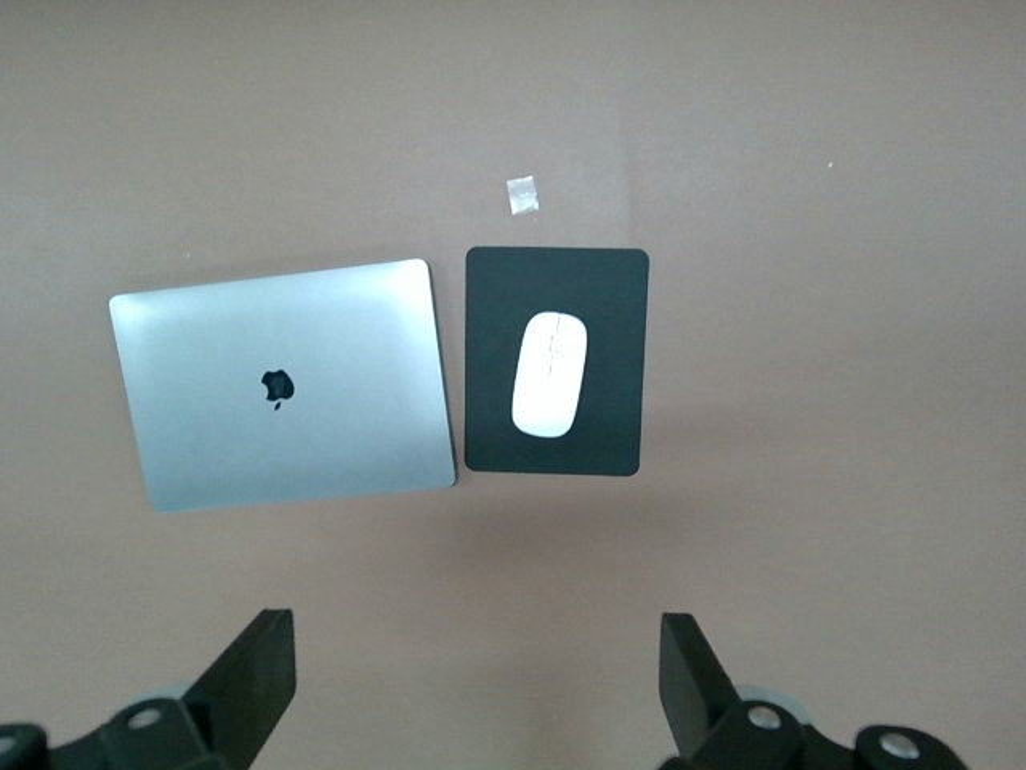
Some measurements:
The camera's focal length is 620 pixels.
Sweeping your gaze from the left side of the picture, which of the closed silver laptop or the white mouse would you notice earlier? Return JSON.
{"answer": "the closed silver laptop"}

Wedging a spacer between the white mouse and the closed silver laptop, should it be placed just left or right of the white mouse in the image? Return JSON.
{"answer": "left"}

